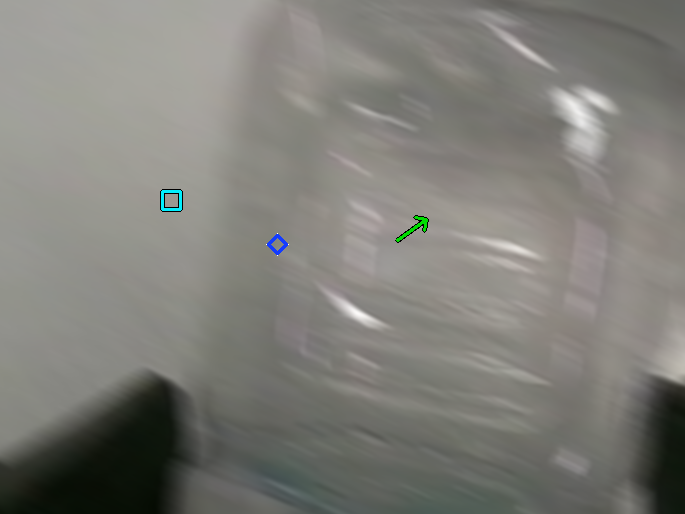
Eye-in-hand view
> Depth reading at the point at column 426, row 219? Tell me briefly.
Looks like 180 mm.
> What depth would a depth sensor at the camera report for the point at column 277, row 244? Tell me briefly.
That's 185 mm.
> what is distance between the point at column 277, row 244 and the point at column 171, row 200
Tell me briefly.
It's about 22 mm.
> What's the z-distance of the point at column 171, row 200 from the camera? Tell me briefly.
I'd estimate 192 mm.
